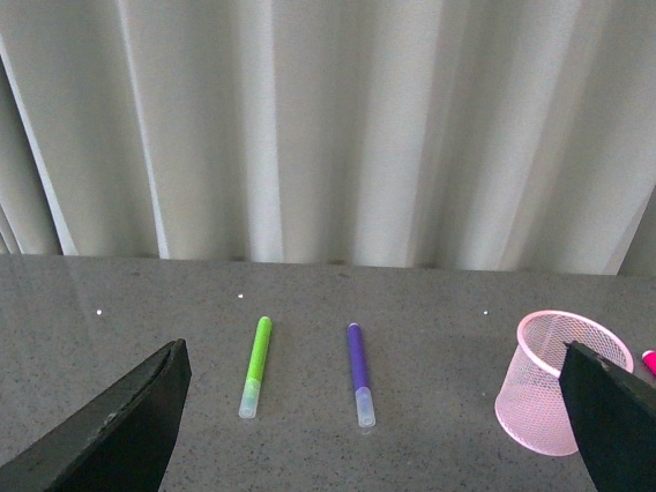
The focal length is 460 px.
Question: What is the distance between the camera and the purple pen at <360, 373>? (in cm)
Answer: I'd estimate 46.5 cm.

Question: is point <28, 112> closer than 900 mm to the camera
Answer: yes

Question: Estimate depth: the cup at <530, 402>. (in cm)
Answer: It's about 38.5 cm away.

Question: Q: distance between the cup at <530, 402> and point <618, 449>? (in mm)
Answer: Around 341 mm.

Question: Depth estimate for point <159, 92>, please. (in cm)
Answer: Maybe 53.6 cm.

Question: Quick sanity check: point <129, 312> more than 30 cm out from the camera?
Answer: yes

